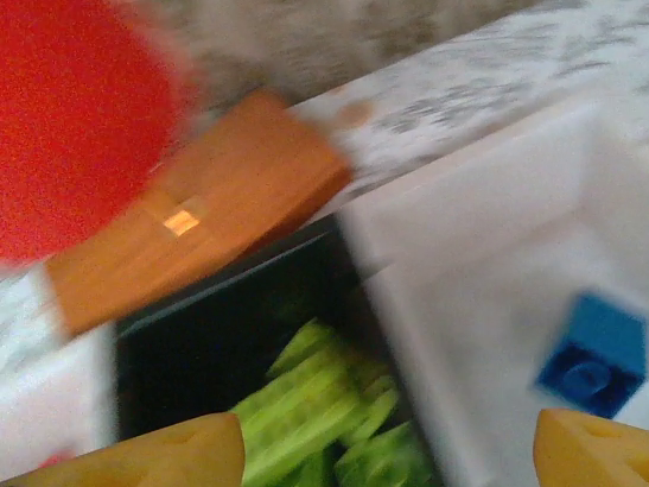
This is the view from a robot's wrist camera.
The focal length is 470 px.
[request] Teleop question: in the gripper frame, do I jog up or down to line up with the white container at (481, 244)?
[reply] down
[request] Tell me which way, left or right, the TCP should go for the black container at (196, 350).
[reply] left
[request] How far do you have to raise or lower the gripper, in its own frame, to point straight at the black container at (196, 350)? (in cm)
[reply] down by 7cm
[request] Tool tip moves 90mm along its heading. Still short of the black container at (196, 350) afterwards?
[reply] yes
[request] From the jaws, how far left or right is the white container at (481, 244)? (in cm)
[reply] right by 5cm
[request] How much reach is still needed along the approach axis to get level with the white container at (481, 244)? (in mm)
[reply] ~165mm
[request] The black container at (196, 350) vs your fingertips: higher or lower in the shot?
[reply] higher
